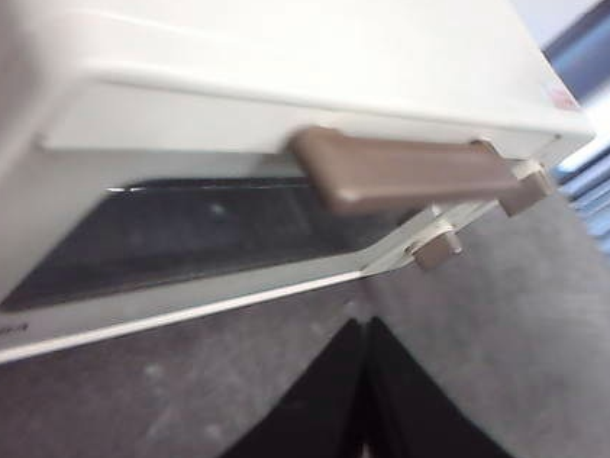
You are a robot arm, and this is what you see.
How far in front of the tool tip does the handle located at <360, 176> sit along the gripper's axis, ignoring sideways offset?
About 3.3 inches along the axis.
